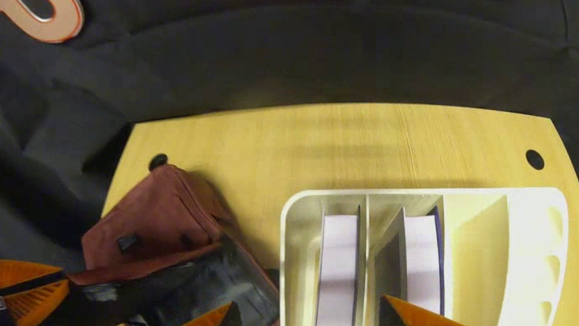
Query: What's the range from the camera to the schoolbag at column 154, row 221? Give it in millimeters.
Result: About 388 millimeters.
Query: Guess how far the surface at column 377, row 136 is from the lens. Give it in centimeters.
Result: Roughly 51.1 centimeters.
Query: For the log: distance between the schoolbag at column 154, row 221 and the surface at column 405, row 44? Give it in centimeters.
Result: About 49.4 centimeters, straight-line.
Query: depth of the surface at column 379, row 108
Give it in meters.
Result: Looks like 0.545 meters.
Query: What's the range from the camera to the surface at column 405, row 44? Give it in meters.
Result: 0.331 meters, roughly.
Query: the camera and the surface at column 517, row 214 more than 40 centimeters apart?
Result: no
